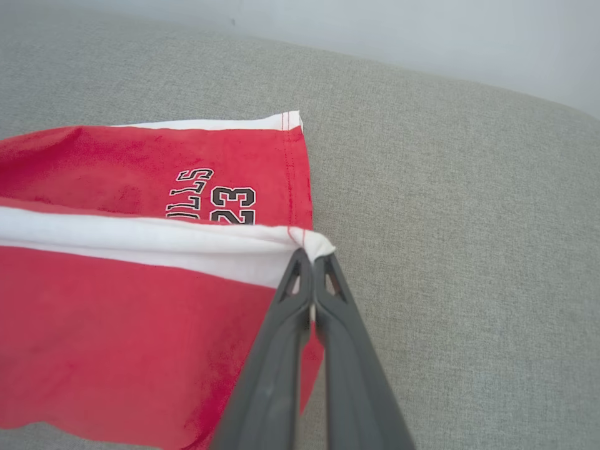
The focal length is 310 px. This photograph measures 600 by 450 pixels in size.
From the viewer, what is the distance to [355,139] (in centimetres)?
27.6

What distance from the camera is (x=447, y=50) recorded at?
46.0cm

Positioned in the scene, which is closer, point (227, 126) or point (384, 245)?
point (384, 245)

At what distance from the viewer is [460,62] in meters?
0.468

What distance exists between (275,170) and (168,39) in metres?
0.204

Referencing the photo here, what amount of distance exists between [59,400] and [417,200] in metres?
0.280

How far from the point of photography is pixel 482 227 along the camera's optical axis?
0.241 meters

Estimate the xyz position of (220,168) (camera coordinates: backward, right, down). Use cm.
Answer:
(-25.4, -6.3, -4.5)

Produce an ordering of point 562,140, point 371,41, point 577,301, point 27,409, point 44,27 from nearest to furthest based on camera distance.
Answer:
1. point 27,409
2. point 577,301
3. point 562,140
4. point 44,27
5. point 371,41

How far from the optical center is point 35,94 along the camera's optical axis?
0.936ft

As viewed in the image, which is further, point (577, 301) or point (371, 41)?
point (371, 41)

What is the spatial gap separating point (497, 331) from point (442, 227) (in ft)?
0.289

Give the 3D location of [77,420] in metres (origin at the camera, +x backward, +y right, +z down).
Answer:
(-0.174, -0.130, 0.115)

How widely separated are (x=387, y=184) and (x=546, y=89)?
428 millimetres

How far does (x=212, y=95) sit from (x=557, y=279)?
337 mm

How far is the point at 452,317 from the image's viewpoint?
0.683 feet

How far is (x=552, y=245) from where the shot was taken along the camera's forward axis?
0.238m

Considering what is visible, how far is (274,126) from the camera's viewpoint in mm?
272

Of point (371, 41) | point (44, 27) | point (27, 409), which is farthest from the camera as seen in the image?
point (371, 41)

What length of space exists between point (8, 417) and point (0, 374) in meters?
0.026

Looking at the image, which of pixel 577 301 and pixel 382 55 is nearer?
pixel 577 301

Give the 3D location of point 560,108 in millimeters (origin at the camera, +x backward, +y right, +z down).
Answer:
(-339, 308, -139)

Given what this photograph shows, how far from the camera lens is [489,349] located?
20.0 centimetres
